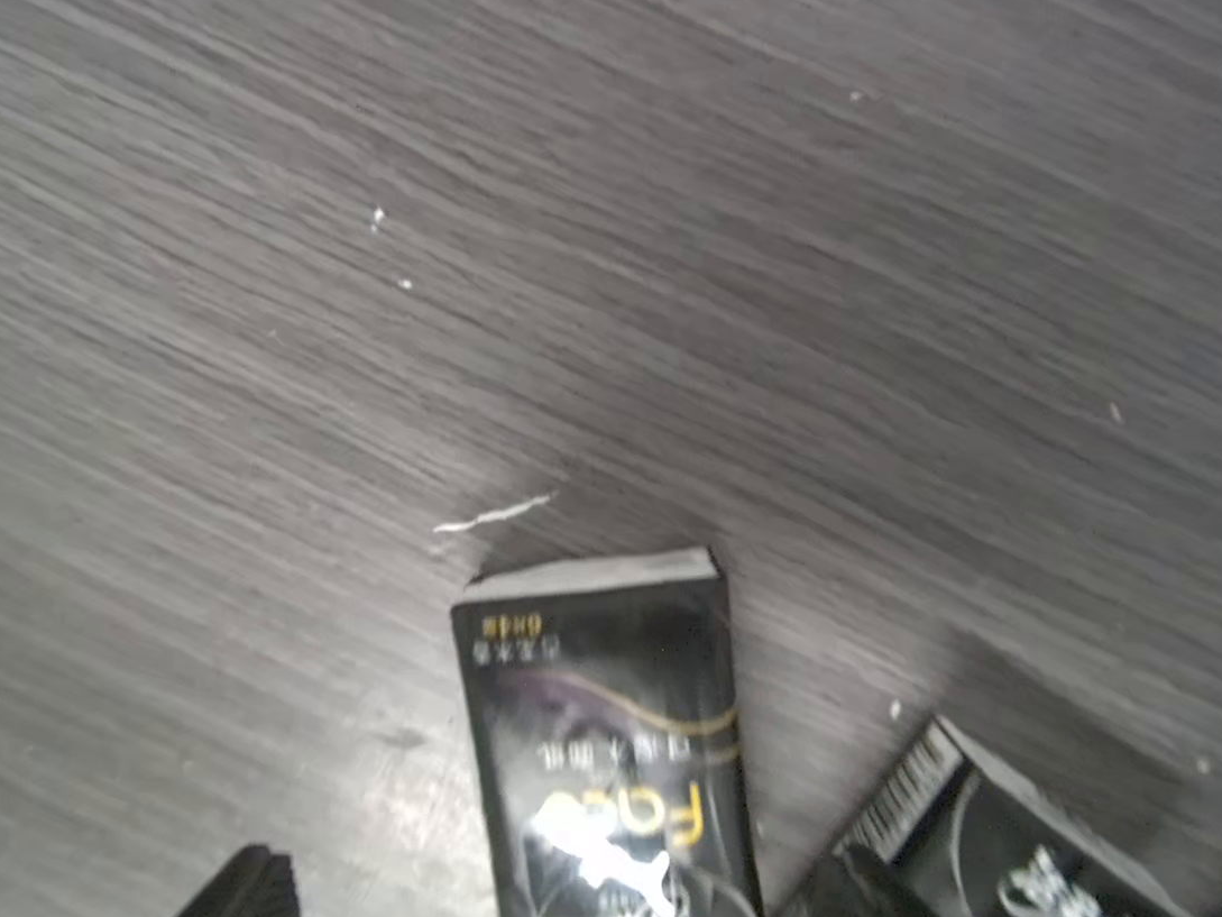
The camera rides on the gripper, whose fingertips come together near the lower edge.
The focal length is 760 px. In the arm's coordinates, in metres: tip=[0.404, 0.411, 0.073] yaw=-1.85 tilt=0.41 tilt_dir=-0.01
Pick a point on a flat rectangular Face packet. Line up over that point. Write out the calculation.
Flat rectangular Face packet: at (608, 762)
Going straight down, the gripper lands at: (597, 760)
Offset right in the picture: about 0.001 m
Offset up in the picture: about -0.001 m
Picture right, in the arm's axes = (cos(yaw), sin(yaw)) = (cos(-1.85), sin(-1.85)) = (-0.276, -0.961)
Picture up, in the arm's axes = (-sin(yaw), cos(yaw)) = (0.961, -0.276)
Move = offset right * picture right + offset up * picture up = 0.001 * (-0.276, -0.961) + (-0.001) * (0.961, -0.276) = (-0.001, -0.001) m
Target = tip + move = (0.404, 0.411) + (-0.001, -0.001) = (0.403, 0.410) m
Length of the move = sqrt((-0.001)^2 + (-0.001)^2) = 0.001 m
Lined up before moving (within 0.02 m)? 0.001 < 0.02, so yes
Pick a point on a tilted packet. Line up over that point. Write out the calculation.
Tilted packet: at (1012, 891)
Going straight down, the gripper lands at: (597, 760)
Offset right in the picture: about 0.068 m
Offset up in the picture: about -0.018 m
Picture right, in the arm's axes = (cos(yaw), sin(yaw)) = (cos(-1.85), sin(-1.85)) = (-0.276, -0.961)
Picture up, in the arm's axes = (-sin(yaw), cos(yaw)) = (0.961, -0.276)
Move = offset right * picture right + offset up * picture up = 0.068 * (-0.276, -0.961) + (-0.018) * (0.961, -0.276) = (-0.036, -0.060) m
Target = tip + move = (0.404, 0.411) + (-0.036, -0.060) = (0.368, 0.351) m
Length of the move = sqrt((-0.036)^2 + (-0.060)^2) = 0.070 m
Lined up before moving (within 0.02 m)? 0.070 >= 0.02, so no
